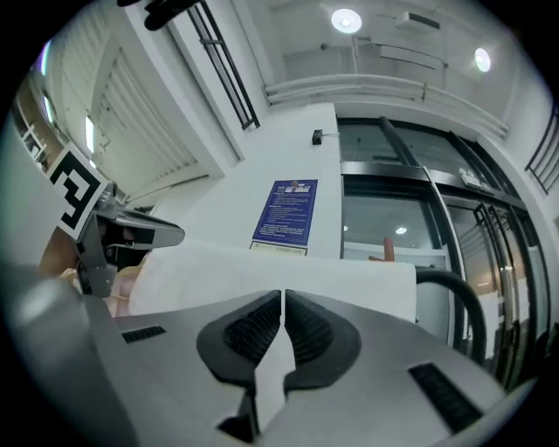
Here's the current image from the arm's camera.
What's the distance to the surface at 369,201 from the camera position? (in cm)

117.1 cm, roughly.

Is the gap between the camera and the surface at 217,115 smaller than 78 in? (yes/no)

Yes

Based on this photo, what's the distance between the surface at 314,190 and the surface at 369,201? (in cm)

Estimated: 79.2 cm.

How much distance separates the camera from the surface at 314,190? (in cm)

I'd say 76.5 cm.

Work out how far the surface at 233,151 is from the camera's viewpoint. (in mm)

The depth is 1261 mm.

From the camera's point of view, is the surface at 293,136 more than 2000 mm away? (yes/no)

No

